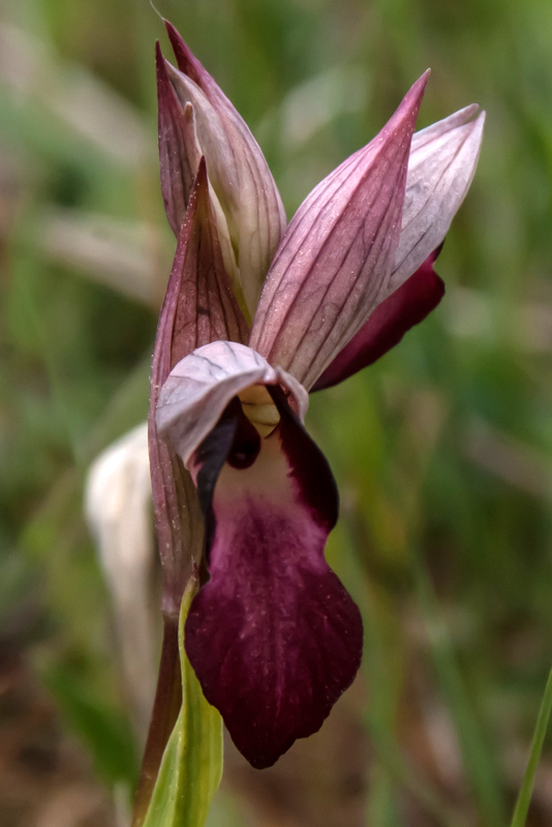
Seen from the camera, the orchid flower @ 263,380 lies at a depth of 4.2 inches.
The depth of the striped petal @ 337,252 is 4.6 inches.
From the spot at pixel 227,698 to the striped petal @ 337,252 it is 1.5 inches.
The Euclidean distance from the flower lip @ 272,596 to the orchid flower @ 263,380 measures 0.7 inches.
Between the spot at pixel 316,293 and the spot at pixel 272,323, the distance is 0.2 inches.
The z-distance from the camera to the flower lip @ 272,596 is 4.3 inches.
The photo places the spot at pixel 316,293 at a depth of 4.6 inches.
